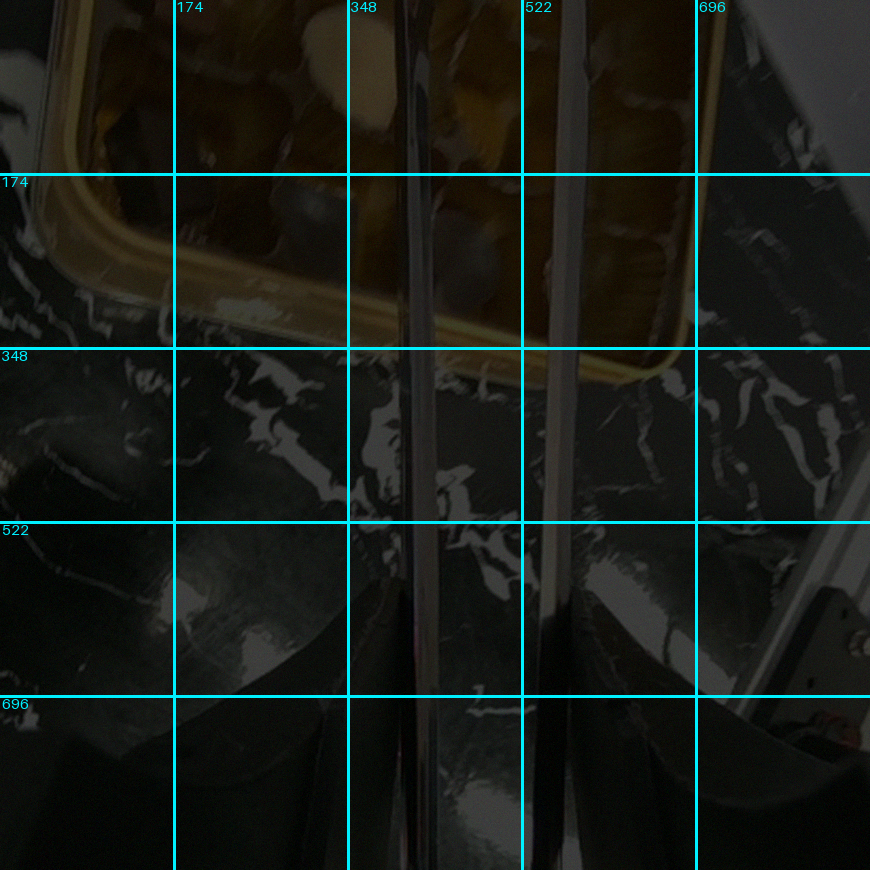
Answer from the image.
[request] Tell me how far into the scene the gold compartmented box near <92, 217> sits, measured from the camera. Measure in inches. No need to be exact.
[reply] 7 inches.
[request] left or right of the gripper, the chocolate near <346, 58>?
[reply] Left.
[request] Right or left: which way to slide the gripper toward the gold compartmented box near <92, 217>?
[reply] Left.
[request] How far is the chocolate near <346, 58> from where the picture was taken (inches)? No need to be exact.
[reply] 9 inches.
